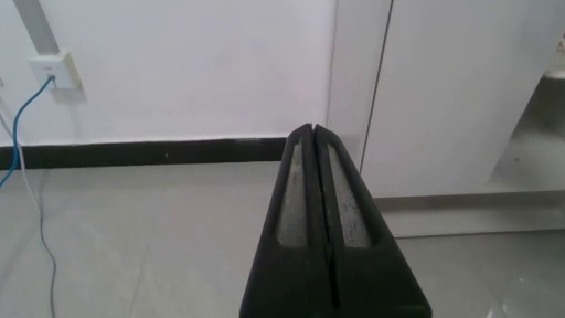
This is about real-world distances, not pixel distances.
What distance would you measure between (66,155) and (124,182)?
159mm

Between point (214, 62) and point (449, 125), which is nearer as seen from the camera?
point (449, 125)

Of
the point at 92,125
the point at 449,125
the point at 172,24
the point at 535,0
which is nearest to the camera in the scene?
the point at 535,0

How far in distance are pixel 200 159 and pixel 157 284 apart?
0.327 m

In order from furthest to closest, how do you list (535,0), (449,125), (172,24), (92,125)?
1. (92,125)
2. (172,24)
3. (449,125)
4. (535,0)

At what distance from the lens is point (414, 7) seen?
449 mm

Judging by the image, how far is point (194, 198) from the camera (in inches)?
34.10

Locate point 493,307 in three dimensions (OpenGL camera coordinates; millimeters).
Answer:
(406, -286, -692)

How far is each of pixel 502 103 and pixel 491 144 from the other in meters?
0.086

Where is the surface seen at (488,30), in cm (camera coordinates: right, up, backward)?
(27.8, 17.4, -48.0)

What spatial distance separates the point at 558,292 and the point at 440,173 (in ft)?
1.171

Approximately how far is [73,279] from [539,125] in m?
1.067

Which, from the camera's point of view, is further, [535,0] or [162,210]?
[162,210]

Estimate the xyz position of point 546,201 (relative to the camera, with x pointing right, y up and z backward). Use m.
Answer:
(0.619, -0.100, -0.838)

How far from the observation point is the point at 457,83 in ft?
1.745

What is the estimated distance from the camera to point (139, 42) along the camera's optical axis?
737 mm

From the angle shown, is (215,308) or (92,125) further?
(92,125)

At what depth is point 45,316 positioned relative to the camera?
0.668 meters

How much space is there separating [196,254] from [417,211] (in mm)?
495

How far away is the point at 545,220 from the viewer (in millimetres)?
827

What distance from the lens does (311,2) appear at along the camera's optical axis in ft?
2.324

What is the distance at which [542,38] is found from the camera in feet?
1.620

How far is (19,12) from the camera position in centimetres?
66.1
